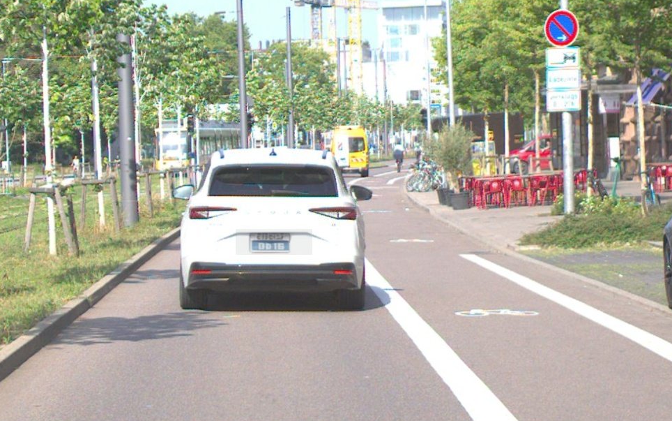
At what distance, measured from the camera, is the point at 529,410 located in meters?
13.9

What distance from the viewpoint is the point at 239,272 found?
22482 millimetres

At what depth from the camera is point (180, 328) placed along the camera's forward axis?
764 inches

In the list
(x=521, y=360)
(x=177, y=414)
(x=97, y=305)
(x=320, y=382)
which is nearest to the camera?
(x=177, y=414)

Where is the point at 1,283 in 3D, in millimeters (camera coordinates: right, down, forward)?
(-3354, 728, 23848)

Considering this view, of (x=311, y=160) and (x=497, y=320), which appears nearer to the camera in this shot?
(x=497, y=320)

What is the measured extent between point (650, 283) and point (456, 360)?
8387 mm

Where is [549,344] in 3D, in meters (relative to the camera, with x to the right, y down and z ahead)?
(1.60, 0.99, 17.96)

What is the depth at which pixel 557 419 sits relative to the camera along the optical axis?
44.3 ft

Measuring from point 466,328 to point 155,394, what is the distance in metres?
5.27

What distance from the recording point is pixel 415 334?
18975mm

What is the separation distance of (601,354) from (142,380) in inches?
142

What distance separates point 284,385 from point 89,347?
3086mm

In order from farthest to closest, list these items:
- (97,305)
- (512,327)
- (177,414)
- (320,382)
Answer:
(97,305) → (512,327) → (320,382) → (177,414)

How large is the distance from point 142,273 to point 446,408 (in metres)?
13.1

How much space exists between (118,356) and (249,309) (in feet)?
15.5

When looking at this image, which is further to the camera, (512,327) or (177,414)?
(512,327)

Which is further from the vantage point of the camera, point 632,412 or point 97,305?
point 97,305

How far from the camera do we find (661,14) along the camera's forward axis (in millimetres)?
44471

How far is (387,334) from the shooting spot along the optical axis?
61.5ft

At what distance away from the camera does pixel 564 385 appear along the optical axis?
15.2 metres

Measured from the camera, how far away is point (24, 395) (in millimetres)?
14418

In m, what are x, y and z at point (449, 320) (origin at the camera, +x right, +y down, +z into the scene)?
(0.95, 0.92, 20.18)
